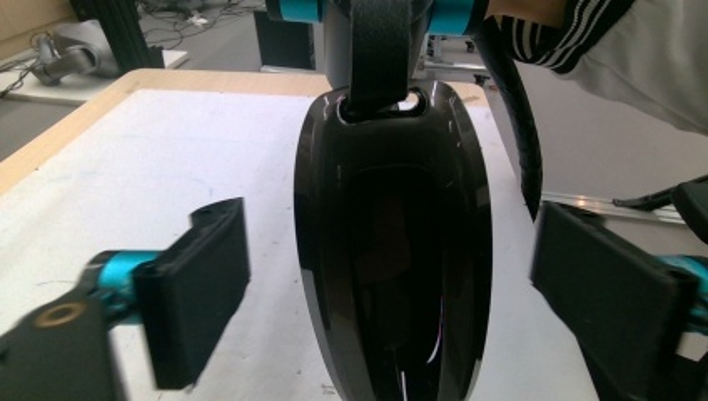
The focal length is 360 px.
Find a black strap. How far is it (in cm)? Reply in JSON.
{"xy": [373, 71], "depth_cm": 6.9}
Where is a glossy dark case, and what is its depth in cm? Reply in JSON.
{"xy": [394, 213], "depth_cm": 8.9}
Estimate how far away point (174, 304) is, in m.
0.065
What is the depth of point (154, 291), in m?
0.064
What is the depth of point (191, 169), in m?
0.381
